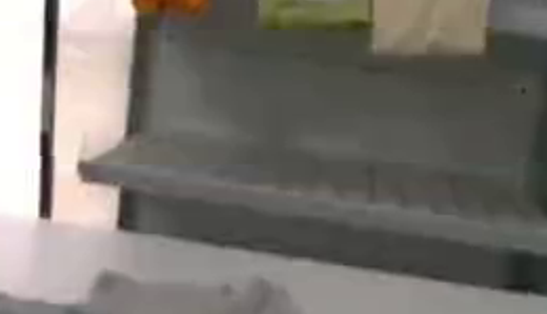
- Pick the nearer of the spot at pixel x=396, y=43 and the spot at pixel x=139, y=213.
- the spot at pixel x=396, y=43
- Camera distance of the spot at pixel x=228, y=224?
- ~1.62 m
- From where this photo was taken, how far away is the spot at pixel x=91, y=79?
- ~1.85 m
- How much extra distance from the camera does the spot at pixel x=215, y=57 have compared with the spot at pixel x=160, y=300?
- ~1.05 m
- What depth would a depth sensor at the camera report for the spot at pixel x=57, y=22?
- ~1.16 m
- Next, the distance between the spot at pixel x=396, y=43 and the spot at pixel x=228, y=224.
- ~0.64 m
